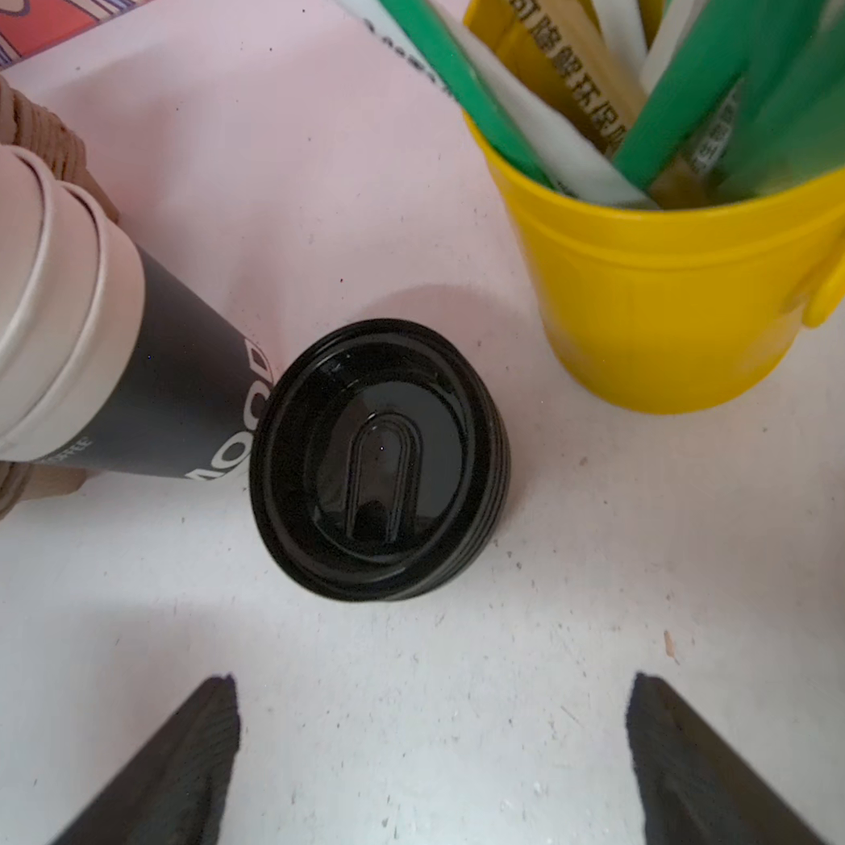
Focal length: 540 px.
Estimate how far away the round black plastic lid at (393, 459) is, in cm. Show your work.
Real size ≈ 9.6 cm
Edges: (251, 459), (509, 459)
Size in pixels = 509 - 251 = 258 px
Depth = focal length * real size / size in pixels = 540 * 9.6 / 258 = 20.1 cm
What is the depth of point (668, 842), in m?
0.085
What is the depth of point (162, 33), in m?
0.397
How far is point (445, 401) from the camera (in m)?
0.200
